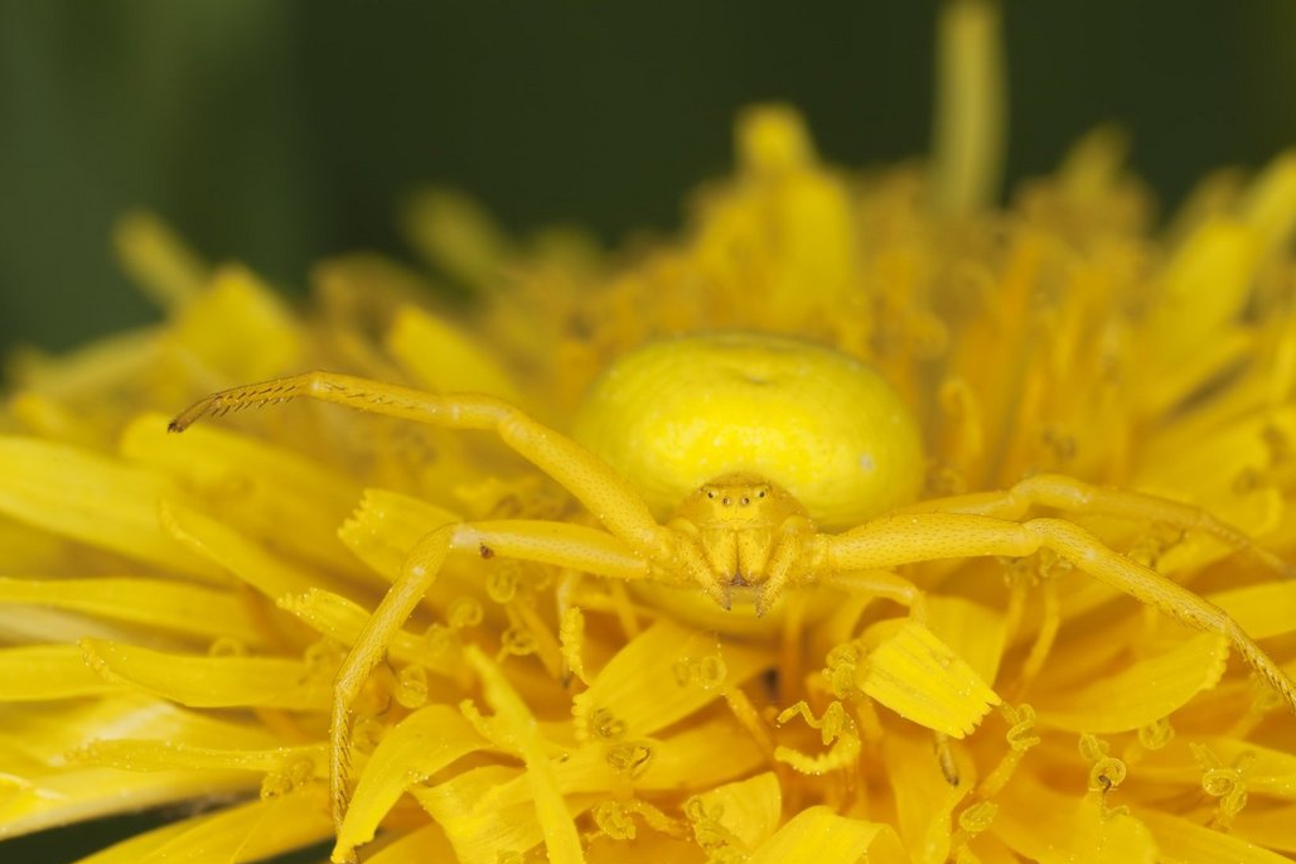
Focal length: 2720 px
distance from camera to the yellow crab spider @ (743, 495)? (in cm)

4.9 centimeters

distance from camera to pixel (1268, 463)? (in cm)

5.5 centimeters

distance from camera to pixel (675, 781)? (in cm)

4.8 centimeters

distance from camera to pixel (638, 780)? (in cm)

4.7 centimeters

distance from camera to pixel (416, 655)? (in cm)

5.0 centimeters

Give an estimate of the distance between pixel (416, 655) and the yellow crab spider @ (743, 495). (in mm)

7 millimeters

